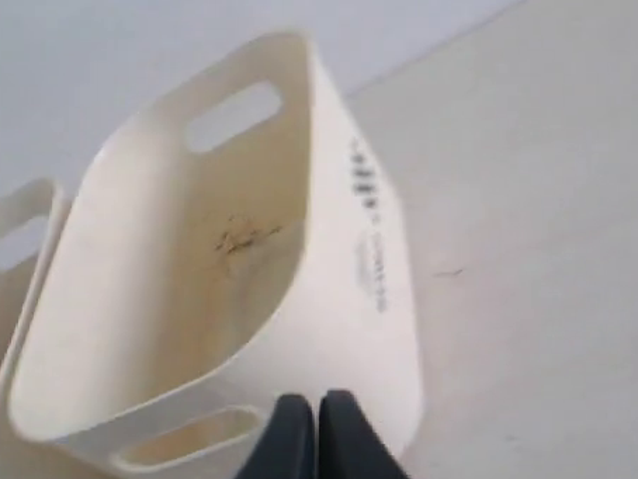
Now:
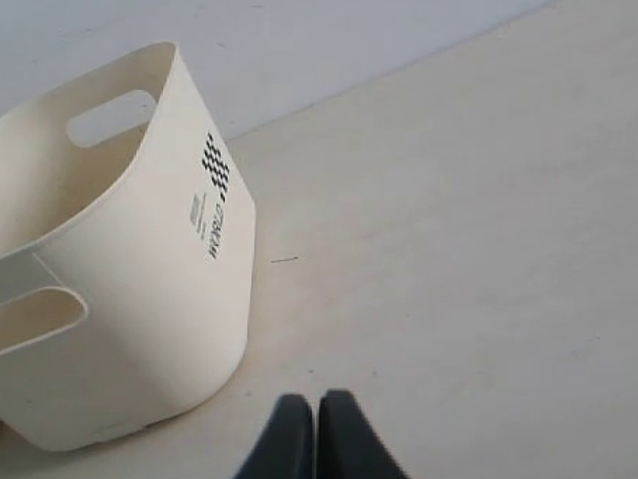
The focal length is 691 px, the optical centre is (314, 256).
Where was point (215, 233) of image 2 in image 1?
[379, 278]
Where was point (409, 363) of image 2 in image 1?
out of view
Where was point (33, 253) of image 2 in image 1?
[213, 385]
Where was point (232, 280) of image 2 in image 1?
[401, 329]
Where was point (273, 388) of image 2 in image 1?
[470, 462]
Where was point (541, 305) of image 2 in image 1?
out of view
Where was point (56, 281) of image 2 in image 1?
[238, 402]
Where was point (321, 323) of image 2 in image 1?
[512, 377]
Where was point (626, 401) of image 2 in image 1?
out of view
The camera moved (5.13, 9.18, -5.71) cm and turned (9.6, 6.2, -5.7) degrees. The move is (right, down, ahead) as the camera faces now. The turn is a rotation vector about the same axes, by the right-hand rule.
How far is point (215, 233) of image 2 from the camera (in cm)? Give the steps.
In image 1: (379, 278)
Lens distortion: small
Corrected for the turn = (379, 278) rotated by (-9.6, -6.2, 5.7) degrees = (296, 398)
Disparity in y = 398 - 233 = 165 px
Pixels from centre = 398 - 256 = 142 px
Depth = (focal length * move down - pixels from centre * move ahead) / disparity = (691 * 9.18 - 142 * (-5.71)) / 165 = (6343.38 - (-810.82)) / 165 = 7154.2 / 165 = 43.4 cm
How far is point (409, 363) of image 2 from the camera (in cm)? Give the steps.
In image 1: out of view, so can't triangulate
Depth ≈ 36.2 cm
